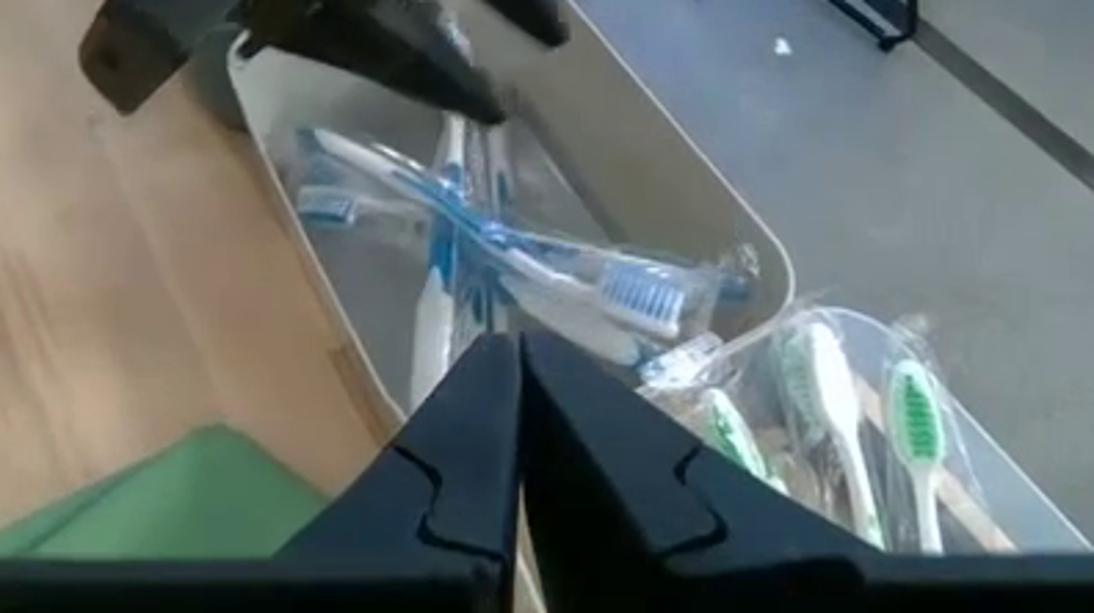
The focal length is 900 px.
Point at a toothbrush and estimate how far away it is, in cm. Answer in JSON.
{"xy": [918, 432], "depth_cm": 25.2}
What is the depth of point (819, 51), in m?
1.720
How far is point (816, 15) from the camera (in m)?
1.785
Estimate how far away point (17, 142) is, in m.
0.410
